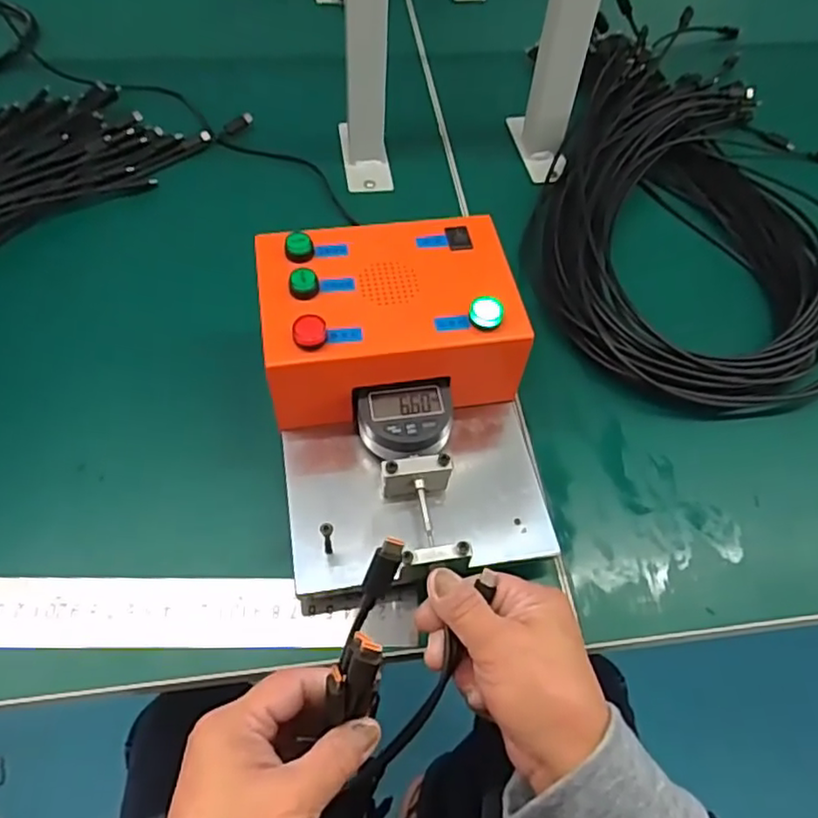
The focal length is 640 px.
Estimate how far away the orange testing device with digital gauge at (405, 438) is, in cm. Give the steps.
Endpoints: (354, 227), (403, 595)
Physical size: about 22.1 cm
Size in the image = sqrt((403 - 354)^2 + (595 - 227)^2) = 371 px
Distance from the camera = focal length * physical size / size in the image = 640 * 22.1 / 371 = 38.1 cm
